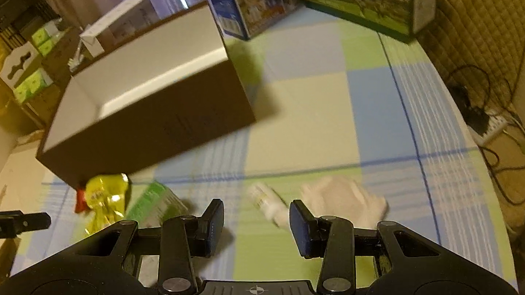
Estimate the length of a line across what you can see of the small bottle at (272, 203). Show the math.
Actual size ~ 2.5 cm
Endpoints: (262, 212), (280, 198)
Size in the image = sqrt((280 - 262)**2 + (212 - 198)**2) = 23 px
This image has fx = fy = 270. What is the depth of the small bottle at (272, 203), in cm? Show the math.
Depth = focal length * actual size / size in the image = 270 * 2.5 / 23 = 29.3 cm
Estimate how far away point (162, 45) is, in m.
0.508
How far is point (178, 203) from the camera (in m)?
0.320
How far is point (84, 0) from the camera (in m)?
1.368
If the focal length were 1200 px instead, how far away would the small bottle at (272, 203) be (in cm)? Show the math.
Depth = focal length * actual size / size in the image = 1200 * 2.5 / 23 = 130.4 cm
